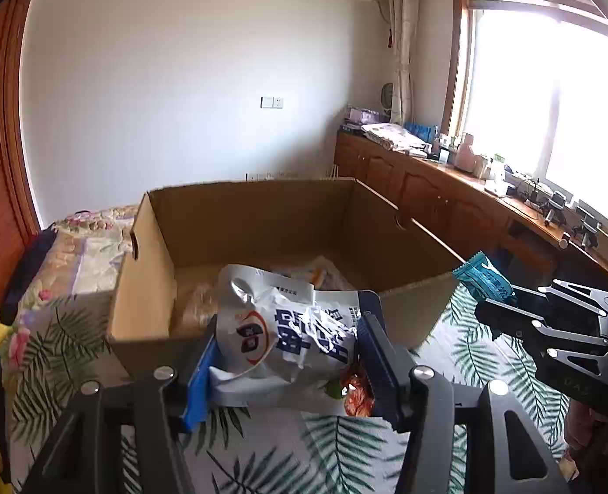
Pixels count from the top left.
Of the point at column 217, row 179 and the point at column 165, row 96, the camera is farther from the point at column 217, row 179.
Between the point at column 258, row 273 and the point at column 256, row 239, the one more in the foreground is the point at column 258, row 273.
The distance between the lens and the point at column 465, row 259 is 1.22 m.
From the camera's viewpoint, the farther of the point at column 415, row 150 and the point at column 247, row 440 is the point at column 415, row 150.
